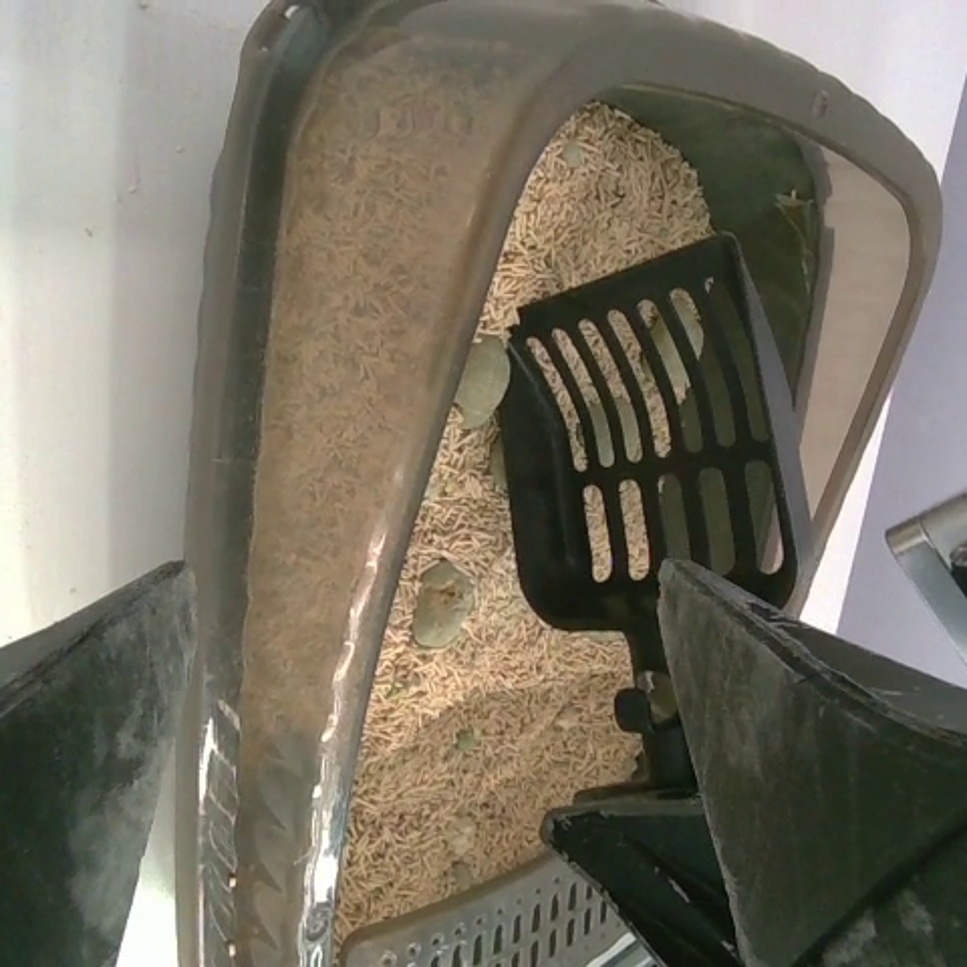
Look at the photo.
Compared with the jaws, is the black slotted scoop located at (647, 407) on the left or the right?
right
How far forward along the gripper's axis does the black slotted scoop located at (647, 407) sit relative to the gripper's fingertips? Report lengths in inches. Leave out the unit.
3.9
